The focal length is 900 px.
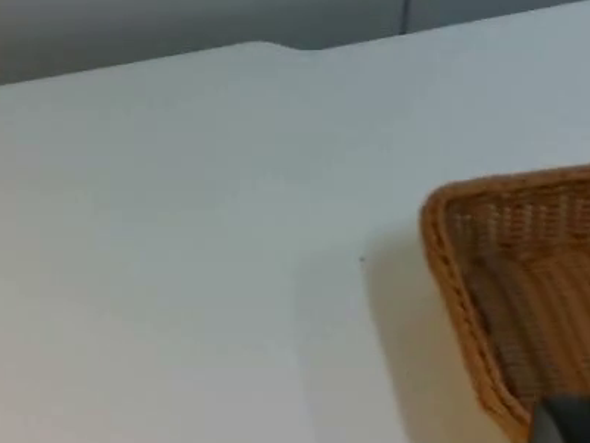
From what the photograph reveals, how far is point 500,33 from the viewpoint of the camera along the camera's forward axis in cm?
82.4

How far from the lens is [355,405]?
1.850 ft

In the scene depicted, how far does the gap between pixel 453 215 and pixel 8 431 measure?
31.2 centimetres

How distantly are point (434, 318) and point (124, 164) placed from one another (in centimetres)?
28.1

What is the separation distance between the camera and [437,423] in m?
0.554

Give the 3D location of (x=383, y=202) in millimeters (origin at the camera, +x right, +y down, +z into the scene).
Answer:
(67, -15, 684)

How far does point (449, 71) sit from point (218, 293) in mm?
306

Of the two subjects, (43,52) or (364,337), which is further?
(43,52)

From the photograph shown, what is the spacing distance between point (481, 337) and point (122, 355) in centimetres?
23.2

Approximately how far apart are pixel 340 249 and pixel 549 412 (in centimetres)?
53.9

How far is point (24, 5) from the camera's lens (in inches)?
30.29

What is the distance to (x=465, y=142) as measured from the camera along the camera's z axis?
2.383ft

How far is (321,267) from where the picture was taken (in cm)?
64.2

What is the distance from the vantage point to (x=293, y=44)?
86.3cm

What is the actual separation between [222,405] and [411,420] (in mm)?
116

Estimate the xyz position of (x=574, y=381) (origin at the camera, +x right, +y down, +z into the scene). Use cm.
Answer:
(17.0, 9.8, 56.5)

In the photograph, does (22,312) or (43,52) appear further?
(43,52)

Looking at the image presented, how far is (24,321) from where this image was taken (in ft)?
2.005

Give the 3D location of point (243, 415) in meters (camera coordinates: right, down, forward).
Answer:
(-0.032, 0.120, 0.562)

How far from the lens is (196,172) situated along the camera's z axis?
71.4cm

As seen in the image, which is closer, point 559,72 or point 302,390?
point 302,390
